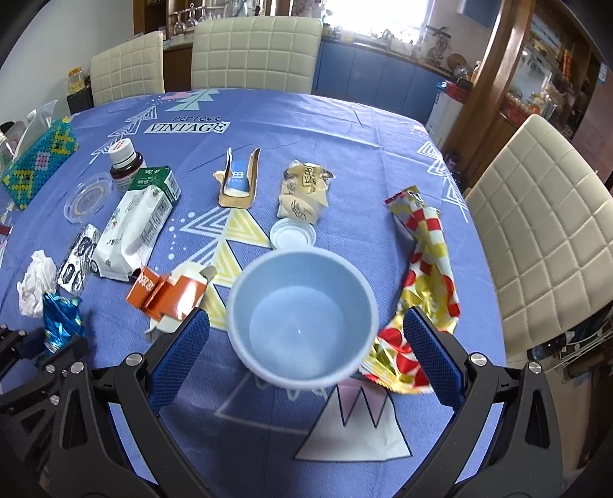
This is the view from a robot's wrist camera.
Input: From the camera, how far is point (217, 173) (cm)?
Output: 20.3 centimeters
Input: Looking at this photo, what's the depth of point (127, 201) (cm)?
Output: 18.6 centimeters
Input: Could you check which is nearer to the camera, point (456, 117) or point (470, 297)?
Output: point (470, 297)
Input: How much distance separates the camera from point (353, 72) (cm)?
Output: 221.4 centimeters
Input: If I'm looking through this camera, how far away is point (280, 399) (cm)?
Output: 13.8 centimeters
